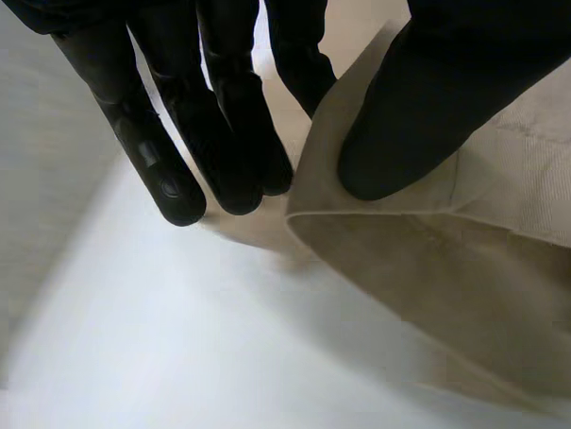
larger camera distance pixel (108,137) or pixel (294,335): Pixel (108,137)
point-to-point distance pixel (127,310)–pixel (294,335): 0.27 m
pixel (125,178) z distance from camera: 0.67 m
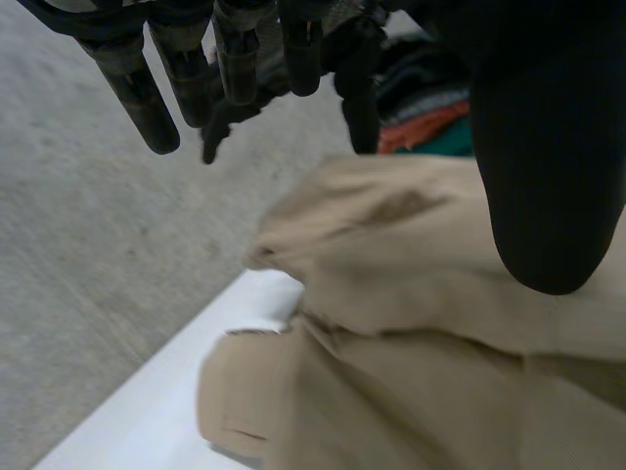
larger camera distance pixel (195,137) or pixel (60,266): Pixel (195,137)
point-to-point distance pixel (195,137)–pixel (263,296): 0.32 m
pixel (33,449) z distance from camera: 0.52 m
